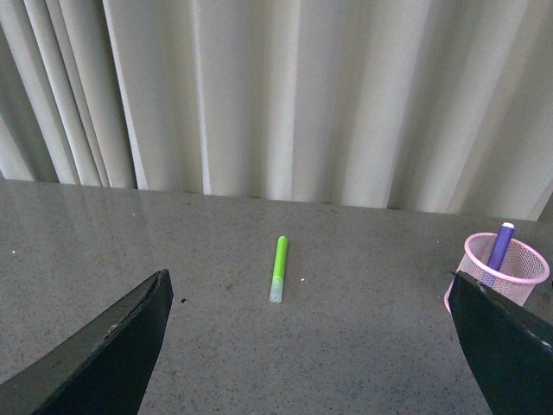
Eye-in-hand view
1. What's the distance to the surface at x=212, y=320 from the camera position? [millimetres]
Close to 423 millimetres.
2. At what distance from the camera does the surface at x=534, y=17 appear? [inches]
It's about 19.7 inches away.
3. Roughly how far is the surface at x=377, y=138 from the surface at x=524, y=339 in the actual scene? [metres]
I'd say 0.569 metres.
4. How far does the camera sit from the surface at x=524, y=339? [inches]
It's 2.9 inches away.
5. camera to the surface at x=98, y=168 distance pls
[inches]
I'd say 27.3 inches.
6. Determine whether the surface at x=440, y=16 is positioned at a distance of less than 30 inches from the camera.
yep
